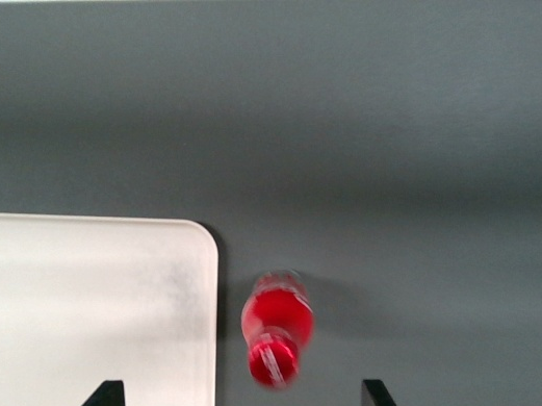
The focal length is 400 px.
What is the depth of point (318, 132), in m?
0.36
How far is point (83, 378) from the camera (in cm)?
39.2
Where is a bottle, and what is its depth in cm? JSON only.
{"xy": [278, 330], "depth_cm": 23.3}
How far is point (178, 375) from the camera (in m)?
0.39
